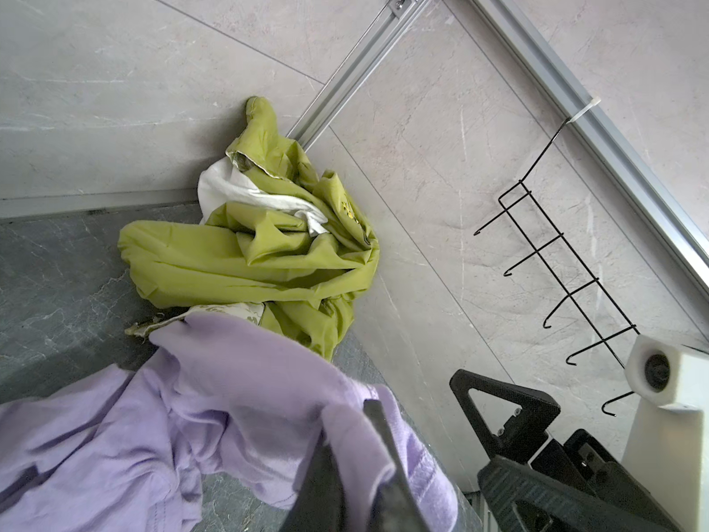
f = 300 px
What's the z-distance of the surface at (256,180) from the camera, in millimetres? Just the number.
392

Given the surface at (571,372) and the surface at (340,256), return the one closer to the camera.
surface at (340,256)

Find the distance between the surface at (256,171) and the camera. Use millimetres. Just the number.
392

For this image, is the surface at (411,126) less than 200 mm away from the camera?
no

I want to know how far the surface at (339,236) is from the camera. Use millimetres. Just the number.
411

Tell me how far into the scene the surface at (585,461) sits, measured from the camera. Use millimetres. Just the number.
204

